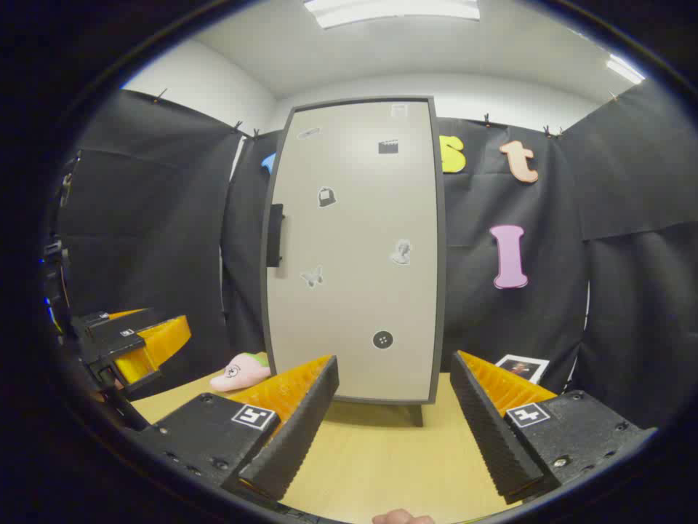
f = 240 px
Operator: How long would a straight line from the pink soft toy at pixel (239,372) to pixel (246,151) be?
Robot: 143.5 centimeters
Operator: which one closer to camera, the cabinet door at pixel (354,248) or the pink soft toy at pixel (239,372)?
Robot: The cabinet door
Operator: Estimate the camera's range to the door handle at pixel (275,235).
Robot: 46.8 centimeters
